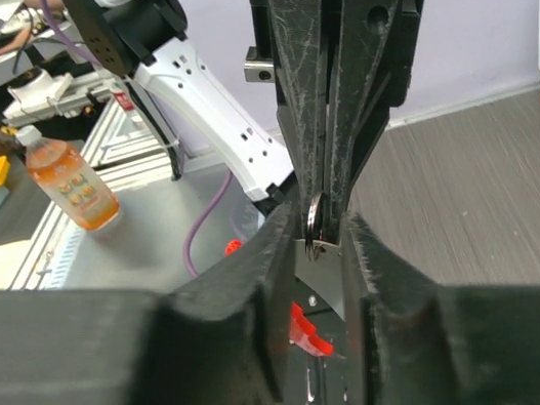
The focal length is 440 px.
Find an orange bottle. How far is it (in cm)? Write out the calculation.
Location: (66, 181)
Edge pixels: (34, 141), (108, 224)
Apparent span = √((108 − 34)² + (224 − 141)²) = 111 px
Actual span ≈ 18.0 cm
Depth = focal length × actual span / apparent span = 440 × 18.0 / 111 = 71.4 cm
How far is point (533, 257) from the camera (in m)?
0.517
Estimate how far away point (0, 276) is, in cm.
132.5
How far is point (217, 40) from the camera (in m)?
0.723
